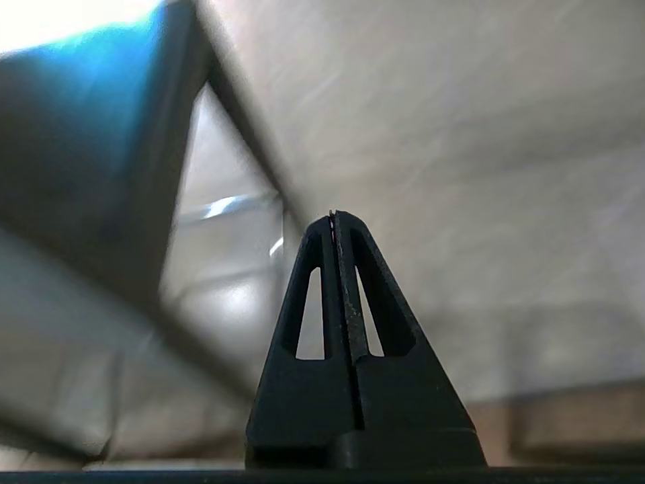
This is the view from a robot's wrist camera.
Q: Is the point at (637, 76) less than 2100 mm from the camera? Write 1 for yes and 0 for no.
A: 1
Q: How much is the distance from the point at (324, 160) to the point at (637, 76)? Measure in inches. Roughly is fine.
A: 27 in
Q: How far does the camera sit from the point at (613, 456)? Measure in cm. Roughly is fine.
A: 64 cm
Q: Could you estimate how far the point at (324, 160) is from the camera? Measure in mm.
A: 1065 mm
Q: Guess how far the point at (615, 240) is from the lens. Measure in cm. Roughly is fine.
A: 79 cm
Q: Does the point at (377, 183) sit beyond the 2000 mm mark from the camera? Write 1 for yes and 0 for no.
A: 0
